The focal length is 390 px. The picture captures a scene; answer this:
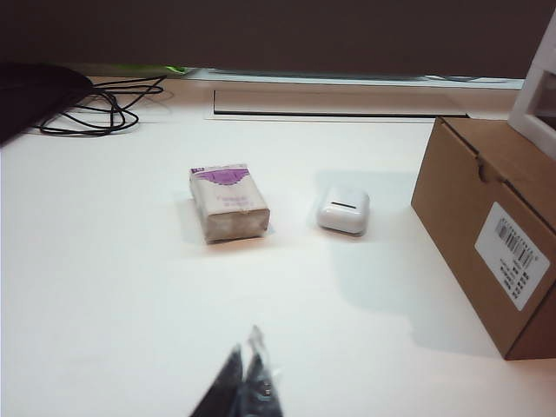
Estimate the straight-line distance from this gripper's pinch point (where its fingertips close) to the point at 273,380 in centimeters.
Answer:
14.6

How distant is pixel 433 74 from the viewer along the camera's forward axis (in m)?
0.665

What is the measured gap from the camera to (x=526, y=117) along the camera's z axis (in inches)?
12.03

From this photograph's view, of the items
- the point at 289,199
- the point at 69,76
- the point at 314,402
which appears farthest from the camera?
the point at 69,76

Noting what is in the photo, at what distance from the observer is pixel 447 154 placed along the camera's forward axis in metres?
0.314

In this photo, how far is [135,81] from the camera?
0.601m

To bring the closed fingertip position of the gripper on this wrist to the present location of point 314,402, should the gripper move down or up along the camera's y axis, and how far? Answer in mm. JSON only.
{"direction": "down", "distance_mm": 69}

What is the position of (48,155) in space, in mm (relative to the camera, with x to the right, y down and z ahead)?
(-246, -57, 411)

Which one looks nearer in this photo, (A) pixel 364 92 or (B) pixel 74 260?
(B) pixel 74 260

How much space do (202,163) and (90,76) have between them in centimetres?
32.2

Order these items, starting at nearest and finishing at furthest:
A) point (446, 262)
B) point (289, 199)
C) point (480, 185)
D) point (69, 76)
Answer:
point (480, 185) → point (446, 262) → point (289, 199) → point (69, 76)

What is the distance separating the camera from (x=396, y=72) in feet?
2.161

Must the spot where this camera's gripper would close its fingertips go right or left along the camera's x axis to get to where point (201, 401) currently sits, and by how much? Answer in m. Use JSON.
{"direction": "left", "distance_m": 0.036}

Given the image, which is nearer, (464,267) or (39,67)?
(464,267)

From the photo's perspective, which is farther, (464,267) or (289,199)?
(289,199)

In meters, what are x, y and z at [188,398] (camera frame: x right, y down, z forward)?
(-0.053, 0.103, 0.216)

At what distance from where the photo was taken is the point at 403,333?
0.262 metres

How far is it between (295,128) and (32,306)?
353 mm

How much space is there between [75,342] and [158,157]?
0.231 meters

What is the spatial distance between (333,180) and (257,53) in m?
0.315

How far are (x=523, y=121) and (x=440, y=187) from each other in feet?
0.257

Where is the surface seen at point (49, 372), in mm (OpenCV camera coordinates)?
(-132, 91, 222)

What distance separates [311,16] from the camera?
23.41 inches

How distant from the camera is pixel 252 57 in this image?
0.626 metres

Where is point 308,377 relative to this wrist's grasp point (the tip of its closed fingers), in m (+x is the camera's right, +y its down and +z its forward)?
(0.023, 0.060, 0.136)

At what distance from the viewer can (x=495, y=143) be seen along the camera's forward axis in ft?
0.957

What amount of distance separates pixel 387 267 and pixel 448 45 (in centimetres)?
48.3
